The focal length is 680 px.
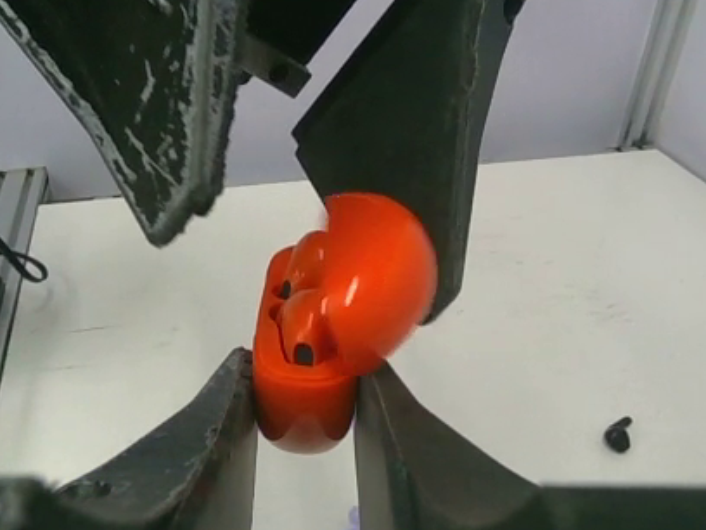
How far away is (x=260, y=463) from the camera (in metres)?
0.412

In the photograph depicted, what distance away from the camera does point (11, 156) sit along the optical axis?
709 millimetres

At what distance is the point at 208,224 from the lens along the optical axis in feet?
2.102

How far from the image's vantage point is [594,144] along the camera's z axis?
902 millimetres

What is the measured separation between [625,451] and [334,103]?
353mm

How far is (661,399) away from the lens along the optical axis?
0.475 metres

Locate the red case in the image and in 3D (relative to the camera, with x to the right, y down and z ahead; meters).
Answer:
(320, 317), at (-0.006, 0.009, 0.119)

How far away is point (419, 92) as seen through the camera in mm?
157

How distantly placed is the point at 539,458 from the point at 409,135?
327mm

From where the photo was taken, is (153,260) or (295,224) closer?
(153,260)

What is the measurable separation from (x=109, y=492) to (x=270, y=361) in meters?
0.051

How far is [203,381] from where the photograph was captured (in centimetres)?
46.8

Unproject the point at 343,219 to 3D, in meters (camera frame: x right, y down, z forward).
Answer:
(-0.002, -0.008, 0.125)

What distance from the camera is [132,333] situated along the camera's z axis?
506mm

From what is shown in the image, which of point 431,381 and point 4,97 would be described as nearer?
point 431,381

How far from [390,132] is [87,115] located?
7.4 centimetres

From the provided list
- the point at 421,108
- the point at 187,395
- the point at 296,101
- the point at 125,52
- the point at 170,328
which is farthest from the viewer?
the point at 296,101

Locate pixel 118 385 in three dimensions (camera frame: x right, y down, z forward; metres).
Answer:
(-0.165, 0.084, 0.460)
